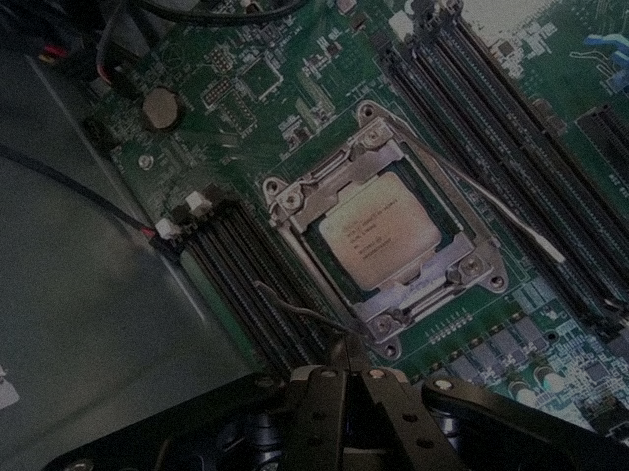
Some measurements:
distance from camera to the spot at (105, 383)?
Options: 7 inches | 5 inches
5 inches
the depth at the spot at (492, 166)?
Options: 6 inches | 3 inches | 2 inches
6 inches
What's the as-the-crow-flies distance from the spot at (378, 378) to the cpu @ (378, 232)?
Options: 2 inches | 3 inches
3 inches
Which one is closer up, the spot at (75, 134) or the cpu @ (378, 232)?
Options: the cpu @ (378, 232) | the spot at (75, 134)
the cpu @ (378, 232)
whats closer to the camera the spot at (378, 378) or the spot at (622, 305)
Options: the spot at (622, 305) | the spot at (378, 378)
the spot at (378, 378)
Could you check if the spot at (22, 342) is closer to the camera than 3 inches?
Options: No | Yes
No
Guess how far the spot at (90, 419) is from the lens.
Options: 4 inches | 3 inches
4 inches
